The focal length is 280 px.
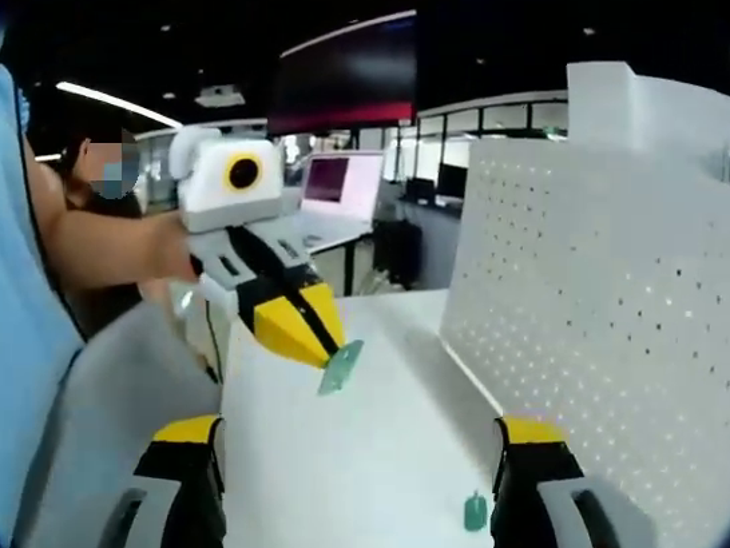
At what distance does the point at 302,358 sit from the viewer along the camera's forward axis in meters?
0.145

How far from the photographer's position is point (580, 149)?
0.216 metres

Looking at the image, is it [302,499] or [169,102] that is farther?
[169,102]

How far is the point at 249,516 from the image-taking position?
18.9 centimetres

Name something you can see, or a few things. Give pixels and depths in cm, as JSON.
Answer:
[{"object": "table", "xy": [326, 493], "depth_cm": 23.2}, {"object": "pegboard", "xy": [594, 320], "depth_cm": 21.9}]

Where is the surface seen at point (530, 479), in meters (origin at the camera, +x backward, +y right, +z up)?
(-0.054, 0.047, -0.057)

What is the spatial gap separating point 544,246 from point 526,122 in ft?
13.416

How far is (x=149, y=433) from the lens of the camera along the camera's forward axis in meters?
0.193

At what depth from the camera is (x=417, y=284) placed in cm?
280.0

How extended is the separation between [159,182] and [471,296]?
574.5cm

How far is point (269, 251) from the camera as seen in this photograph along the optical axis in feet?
0.629

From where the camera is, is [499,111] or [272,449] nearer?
[272,449]

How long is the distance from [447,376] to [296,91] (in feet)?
3.007

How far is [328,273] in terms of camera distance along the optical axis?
2668 millimetres

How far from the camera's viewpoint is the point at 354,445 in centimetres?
29.8

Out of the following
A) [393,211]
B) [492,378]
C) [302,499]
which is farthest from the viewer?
[393,211]

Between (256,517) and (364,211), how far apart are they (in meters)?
0.787

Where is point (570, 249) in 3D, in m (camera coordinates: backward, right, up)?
(-0.251, 0.224, 0.030)
